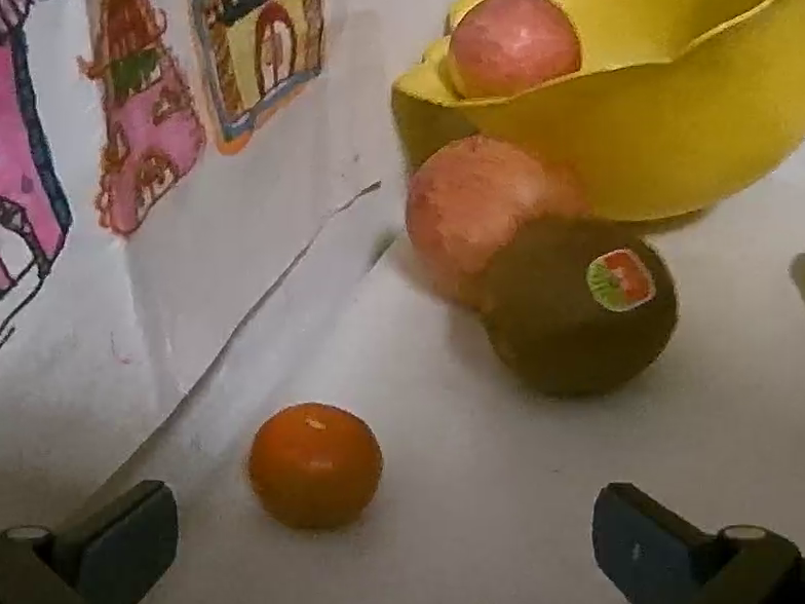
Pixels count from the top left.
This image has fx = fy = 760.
Width of the glossy small orange at column 313, row 464 please.
1) 0.016 meters
2) 0.034 meters
2)
I'd like to know the distance between the white counter at column 736, row 417 and the glossy small orange at column 313, row 464.
1) 0.232 meters
2) 0.137 meters
2)
Quick one: depth of the glossy small orange at column 313, row 464?
1) 0.388 meters
2) 0.184 meters
2)
